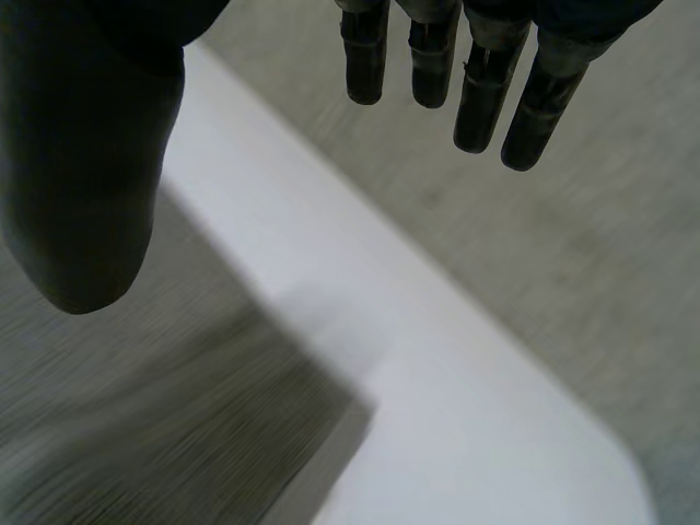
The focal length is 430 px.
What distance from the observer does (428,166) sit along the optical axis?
0.610 metres

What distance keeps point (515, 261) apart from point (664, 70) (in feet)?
0.886

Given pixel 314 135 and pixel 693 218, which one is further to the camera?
pixel 314 135

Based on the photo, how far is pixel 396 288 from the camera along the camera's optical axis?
52.2 centimetres

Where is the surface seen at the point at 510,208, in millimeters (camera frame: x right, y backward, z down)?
(220, -576, -68)

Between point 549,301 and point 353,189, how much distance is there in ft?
1.045

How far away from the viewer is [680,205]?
0.492 meters

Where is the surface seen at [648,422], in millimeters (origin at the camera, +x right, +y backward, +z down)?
(395, -558, 214)

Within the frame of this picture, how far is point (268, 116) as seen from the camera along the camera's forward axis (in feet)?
2.158

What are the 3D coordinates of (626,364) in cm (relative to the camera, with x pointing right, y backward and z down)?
(36.4, -55.4, 13.8)

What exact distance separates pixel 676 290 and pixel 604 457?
22.3 centimetres

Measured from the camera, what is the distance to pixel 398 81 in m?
0.601

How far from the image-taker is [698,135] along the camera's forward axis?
47.1cm

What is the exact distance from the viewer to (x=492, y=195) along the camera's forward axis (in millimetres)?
582

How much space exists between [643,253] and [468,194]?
223mm

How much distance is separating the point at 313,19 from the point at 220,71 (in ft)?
0.534

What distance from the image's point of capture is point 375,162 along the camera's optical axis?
642mm

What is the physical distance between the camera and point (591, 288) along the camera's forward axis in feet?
1.816

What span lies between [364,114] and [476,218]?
0.726 ft
